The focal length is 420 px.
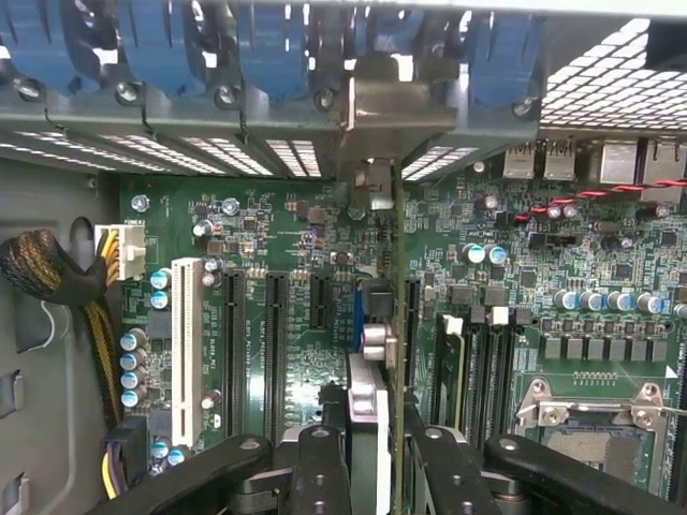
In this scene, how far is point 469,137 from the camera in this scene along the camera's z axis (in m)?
0.093

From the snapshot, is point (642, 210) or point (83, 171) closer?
point (83, 171)

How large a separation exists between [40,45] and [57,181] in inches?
4.20

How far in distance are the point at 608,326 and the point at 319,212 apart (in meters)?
0.150

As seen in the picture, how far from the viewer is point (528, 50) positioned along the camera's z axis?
2.83 inches

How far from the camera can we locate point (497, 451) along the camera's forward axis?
10.0 cm

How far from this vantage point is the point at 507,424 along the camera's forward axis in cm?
20.6

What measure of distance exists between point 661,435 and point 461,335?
0.120m

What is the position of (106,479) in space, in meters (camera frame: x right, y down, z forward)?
(-0.098, 0.090, 0.175)

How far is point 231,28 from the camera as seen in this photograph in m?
0.081

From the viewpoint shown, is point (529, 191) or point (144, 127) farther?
point (529, 191)

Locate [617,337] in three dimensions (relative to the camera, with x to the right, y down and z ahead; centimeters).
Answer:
(13.4, 3.6, 20.4)

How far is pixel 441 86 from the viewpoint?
0.281 feet

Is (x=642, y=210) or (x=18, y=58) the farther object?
(x=642, y=210)

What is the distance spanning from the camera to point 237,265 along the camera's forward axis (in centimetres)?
19.9

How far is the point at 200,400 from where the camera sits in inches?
7.88

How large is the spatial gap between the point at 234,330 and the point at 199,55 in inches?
5.62

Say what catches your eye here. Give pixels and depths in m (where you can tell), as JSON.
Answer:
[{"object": "gpu", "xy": [395, 321]}, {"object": "green motherboard", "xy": [268, 231], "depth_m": 0.198}, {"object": "processor socket", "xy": [592, 429], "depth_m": 0.207}]
